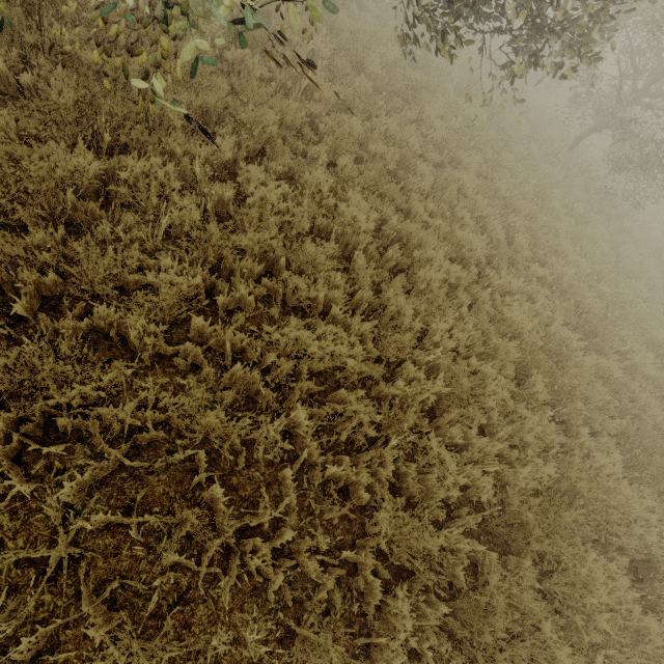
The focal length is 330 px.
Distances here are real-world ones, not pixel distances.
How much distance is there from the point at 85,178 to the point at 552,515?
5.86m

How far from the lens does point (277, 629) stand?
98.0 inches

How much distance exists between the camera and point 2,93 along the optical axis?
3727 millimetres

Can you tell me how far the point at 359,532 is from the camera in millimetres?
3102

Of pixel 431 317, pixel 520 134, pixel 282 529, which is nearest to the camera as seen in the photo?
pixel 282 529

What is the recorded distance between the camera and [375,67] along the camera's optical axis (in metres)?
8.21

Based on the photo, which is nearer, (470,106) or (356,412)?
(356,412)

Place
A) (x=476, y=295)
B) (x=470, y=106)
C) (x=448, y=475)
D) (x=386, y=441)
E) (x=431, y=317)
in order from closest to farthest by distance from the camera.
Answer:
(x=448, y=475) < (x=386, y=441) < (x=431, y=317) < (x=476, y=295) < (x=470, y=106)

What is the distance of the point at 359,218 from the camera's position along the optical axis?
4.65 m

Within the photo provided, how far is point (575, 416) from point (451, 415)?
2.48 m

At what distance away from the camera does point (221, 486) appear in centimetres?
279

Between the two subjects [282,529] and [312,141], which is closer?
[282,529]

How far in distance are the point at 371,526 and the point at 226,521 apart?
1360 millimetres

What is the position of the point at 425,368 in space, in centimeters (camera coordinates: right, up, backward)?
(121, -48, -429)

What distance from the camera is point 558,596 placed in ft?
11.5

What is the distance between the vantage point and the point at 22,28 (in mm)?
3764

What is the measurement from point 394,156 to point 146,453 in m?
6.10

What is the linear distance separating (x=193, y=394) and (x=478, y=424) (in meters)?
3.44

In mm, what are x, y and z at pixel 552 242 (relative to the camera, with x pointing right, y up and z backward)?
(5292, 2154, -7969)

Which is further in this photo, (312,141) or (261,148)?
(312,141)

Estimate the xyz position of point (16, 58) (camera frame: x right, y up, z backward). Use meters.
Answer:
(-3.46, 3.00, -3.64)

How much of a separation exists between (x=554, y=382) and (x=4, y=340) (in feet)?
21.3

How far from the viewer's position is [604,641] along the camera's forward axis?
11.2 feet
